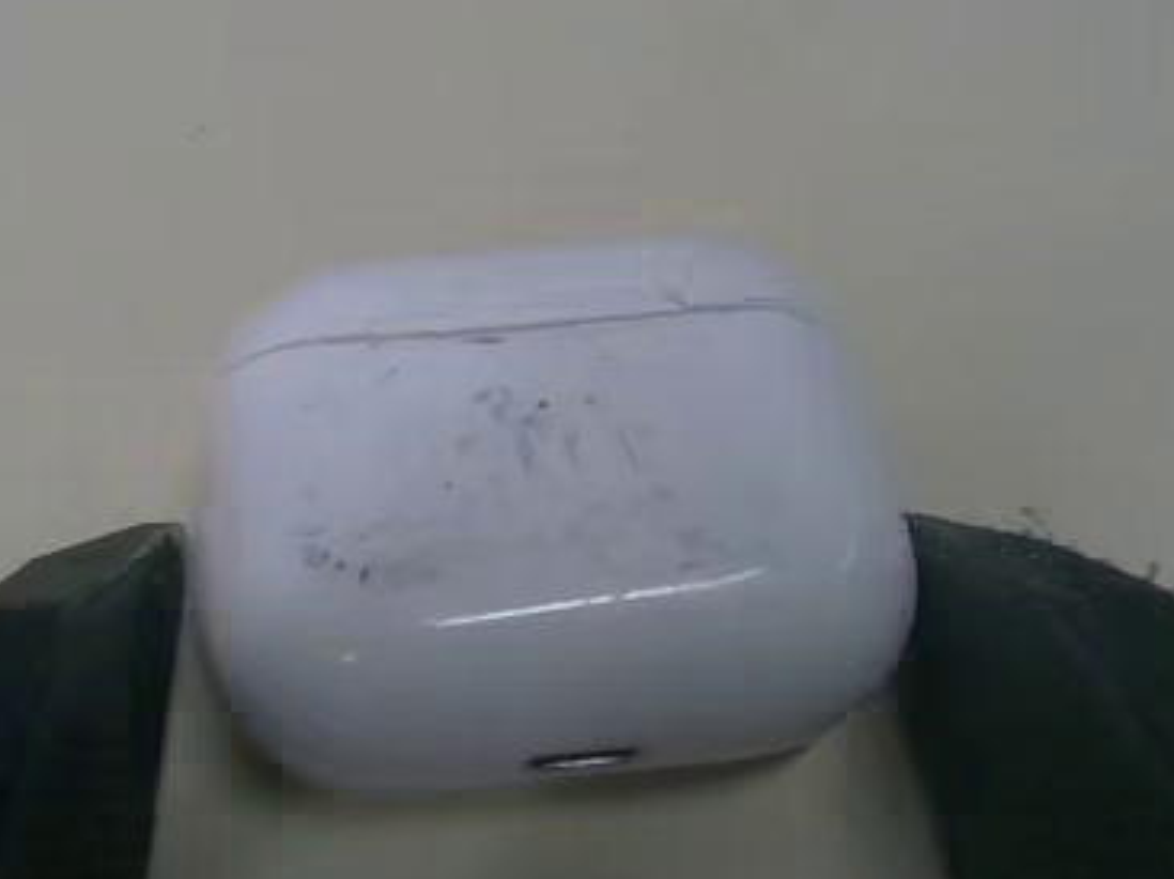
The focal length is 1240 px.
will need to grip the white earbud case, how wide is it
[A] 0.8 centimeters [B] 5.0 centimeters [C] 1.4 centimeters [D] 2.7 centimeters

B

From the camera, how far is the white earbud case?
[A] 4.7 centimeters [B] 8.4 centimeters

B

